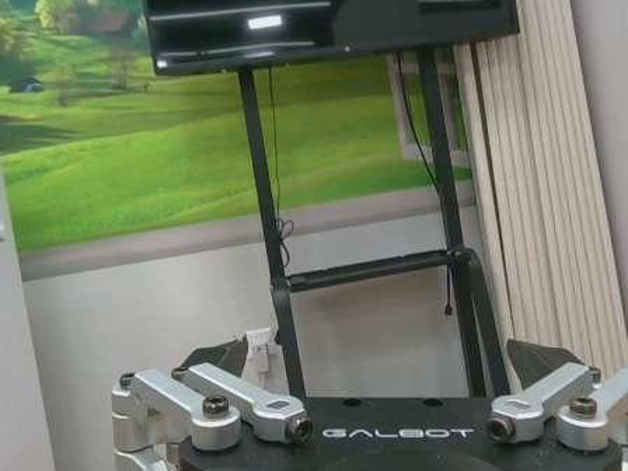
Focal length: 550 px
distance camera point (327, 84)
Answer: 65.3 in
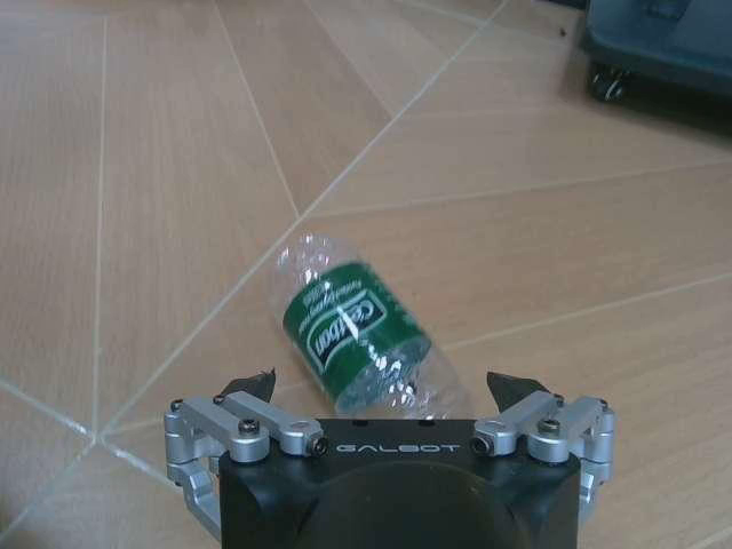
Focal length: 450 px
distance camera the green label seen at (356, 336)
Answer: 9.0 in
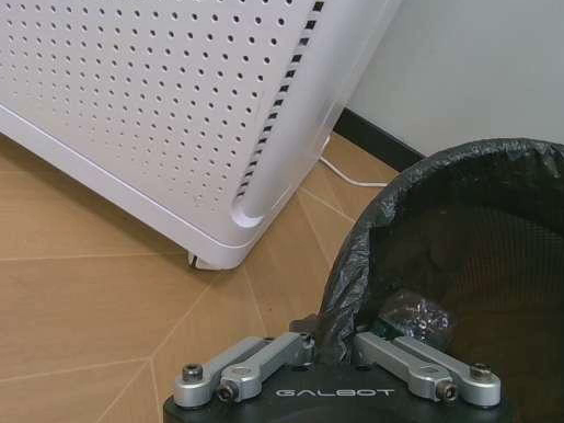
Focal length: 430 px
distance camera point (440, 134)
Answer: 33.8 in
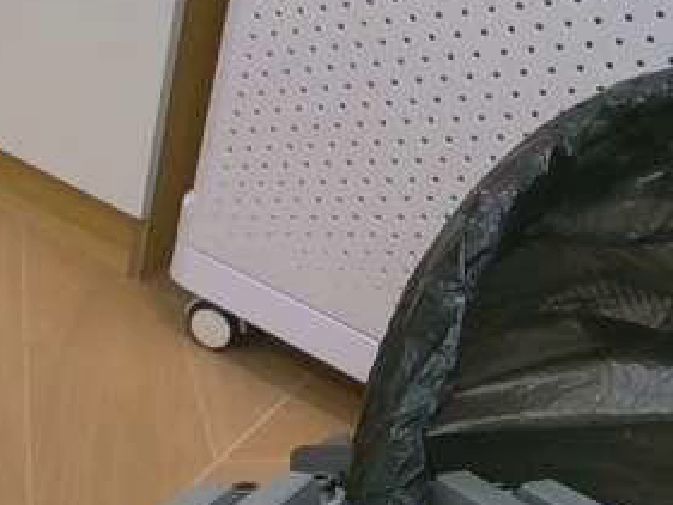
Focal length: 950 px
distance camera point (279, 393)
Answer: 34.0 in
